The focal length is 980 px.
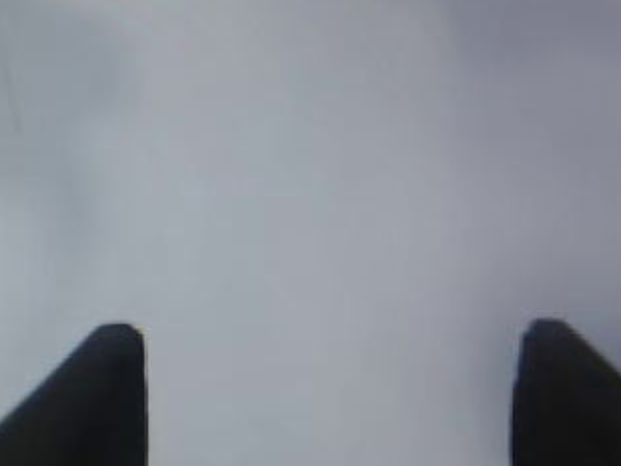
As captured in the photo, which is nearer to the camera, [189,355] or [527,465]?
[527,465]

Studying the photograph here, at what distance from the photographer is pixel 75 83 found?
0.28 meters

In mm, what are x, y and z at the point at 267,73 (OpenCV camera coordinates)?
(-13, -48, 292)

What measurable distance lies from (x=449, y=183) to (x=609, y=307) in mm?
66

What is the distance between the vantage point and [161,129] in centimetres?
28.9

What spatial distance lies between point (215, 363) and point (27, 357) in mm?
54

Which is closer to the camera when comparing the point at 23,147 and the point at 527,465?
the point at 527,465

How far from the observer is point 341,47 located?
0.29m

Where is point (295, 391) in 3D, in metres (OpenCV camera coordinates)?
(-0.005, 0.047, 0.305)

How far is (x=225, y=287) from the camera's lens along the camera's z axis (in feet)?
0.98

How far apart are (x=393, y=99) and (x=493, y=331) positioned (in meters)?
0.08

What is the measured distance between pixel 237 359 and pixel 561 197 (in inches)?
4.43

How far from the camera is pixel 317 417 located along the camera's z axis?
0.31 m

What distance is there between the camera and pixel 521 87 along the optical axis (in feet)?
1.00

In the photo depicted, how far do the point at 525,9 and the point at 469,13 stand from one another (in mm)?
18

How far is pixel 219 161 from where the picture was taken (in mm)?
293

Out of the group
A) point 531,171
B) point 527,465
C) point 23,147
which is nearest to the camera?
point 527,465

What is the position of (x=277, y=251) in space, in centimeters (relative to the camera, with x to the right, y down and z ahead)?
(-1.0, 0.5, 29.9)

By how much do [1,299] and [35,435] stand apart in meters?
0.20

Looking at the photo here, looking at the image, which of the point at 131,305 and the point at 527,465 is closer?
the point at 527,465

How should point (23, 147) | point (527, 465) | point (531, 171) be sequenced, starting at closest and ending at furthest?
point (527, 465)
point (23, 147)
point (531, 171)

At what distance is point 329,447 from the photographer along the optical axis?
0.31 metres

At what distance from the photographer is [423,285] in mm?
307
